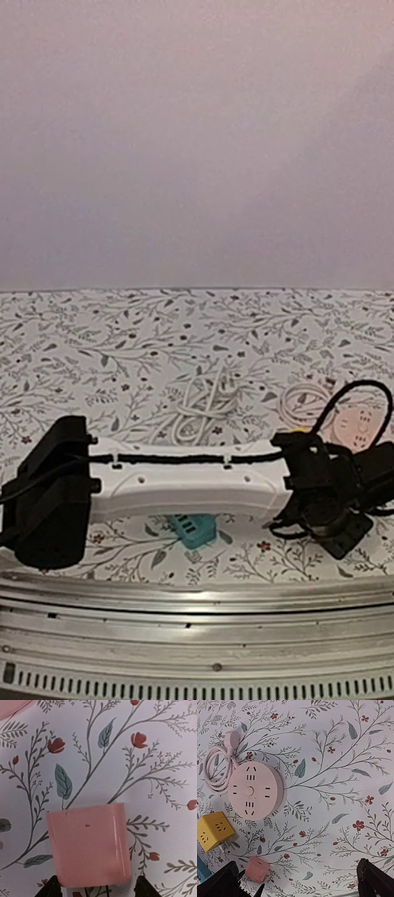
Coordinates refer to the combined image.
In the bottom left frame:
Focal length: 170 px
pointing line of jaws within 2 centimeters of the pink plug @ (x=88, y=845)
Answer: no
